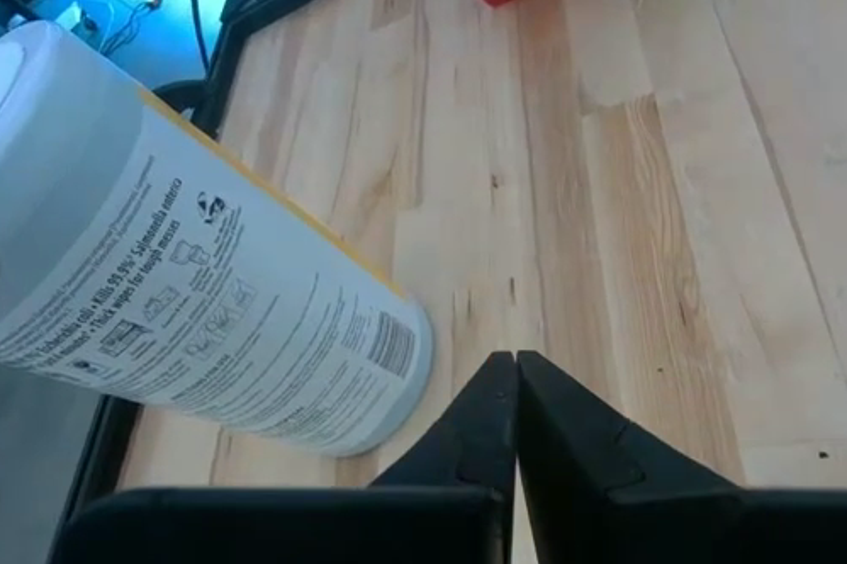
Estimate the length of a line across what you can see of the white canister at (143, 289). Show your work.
Physical size: about 9.1 cm
Edge pixels: (71, 383), (239, 166)
Apparent size = sqrt((239 - 71)^2 + (383 - 166)^2) = 274 px
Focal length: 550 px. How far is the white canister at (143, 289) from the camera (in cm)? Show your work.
Distance from the camera = focal length * physical size / apparent size = 550 * 9.1 / 274 = 18.3 cm
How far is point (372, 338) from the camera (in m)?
0.25
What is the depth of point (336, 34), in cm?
52.3
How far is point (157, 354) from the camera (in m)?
0.18
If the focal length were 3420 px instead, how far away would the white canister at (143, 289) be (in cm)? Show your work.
Distance from the camera = focal length * physical size / apparent size = 3420 * 9.1 / 274 = 113.6 cm
